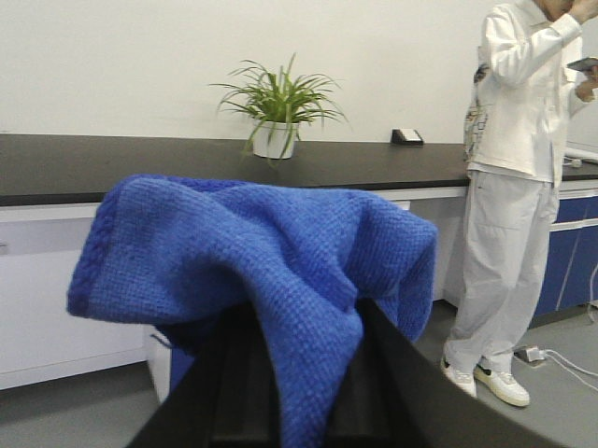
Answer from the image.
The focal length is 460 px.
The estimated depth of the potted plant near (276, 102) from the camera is 1.68 m.
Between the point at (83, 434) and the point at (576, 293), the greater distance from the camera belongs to the point at (576, 293).
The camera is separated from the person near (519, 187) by 1.50 m.
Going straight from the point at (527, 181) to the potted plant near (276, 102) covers 0.89 m.
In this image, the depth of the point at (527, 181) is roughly 1.49 m.
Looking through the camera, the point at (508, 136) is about 1.48 m away.
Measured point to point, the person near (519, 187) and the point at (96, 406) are 1.54 m apart.
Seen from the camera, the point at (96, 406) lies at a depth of 1.51 m.
